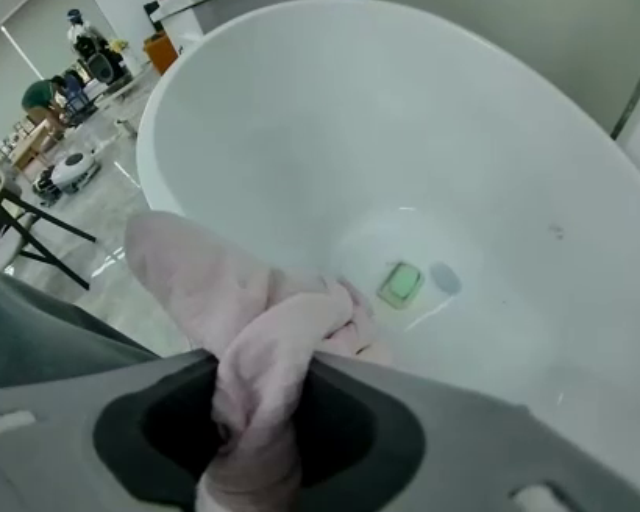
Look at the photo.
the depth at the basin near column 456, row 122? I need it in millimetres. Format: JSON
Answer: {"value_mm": 525}
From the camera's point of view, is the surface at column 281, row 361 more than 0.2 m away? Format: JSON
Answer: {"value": false}
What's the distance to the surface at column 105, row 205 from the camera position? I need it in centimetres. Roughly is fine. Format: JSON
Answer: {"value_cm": 116}
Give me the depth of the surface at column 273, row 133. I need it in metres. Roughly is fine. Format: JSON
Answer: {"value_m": 0.53}
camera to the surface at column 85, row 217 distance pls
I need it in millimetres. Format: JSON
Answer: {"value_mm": 1121}
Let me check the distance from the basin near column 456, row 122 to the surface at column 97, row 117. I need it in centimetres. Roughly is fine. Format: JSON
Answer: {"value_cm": 411}
